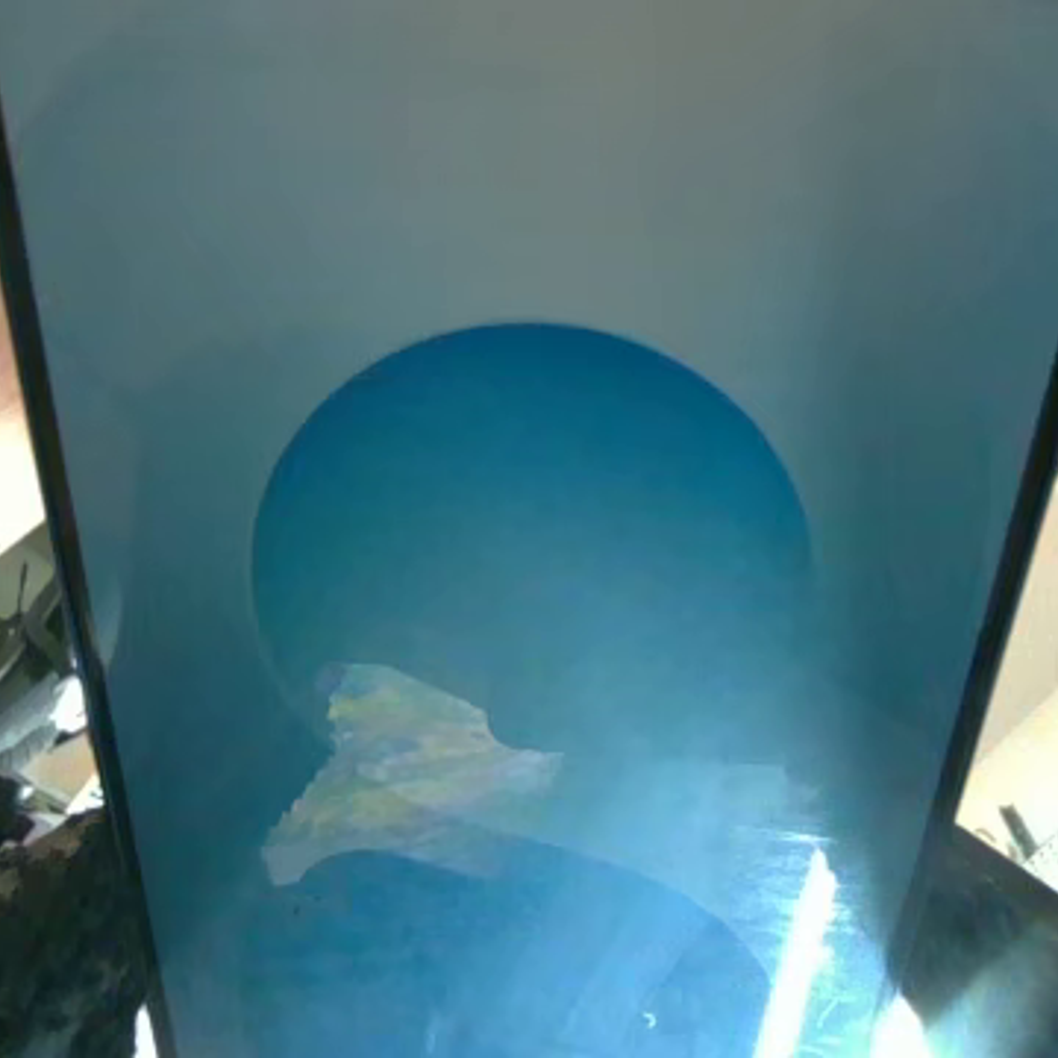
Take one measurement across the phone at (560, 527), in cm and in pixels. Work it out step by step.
True span ≈ 7.8 cm
Opposite edges: (51, 527), (1035, 527)
Span in the image = 1035 - 51 = 984 px
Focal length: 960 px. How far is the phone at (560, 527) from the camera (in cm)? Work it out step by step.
Distance from the camera = focal length × true span / span in the image = 960 × 7.8 / 984 = 7.6 cm
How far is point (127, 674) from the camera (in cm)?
8.2
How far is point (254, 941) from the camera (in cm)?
9.3
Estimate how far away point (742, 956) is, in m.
0.093
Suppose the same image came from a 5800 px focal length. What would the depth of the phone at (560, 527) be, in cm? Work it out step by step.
Distance from the camera = focal length × true span / span in the image = 5800 × 7.8 / 984 = 46.0 cm
